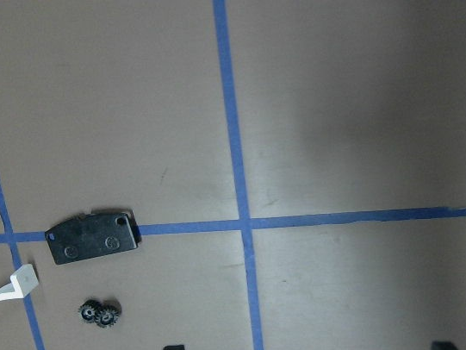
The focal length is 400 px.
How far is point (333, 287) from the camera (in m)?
0.370
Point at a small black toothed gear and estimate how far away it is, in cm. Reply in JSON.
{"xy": [89, 310], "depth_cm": 40.2}
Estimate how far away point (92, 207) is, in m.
0.377
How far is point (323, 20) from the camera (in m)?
0.309
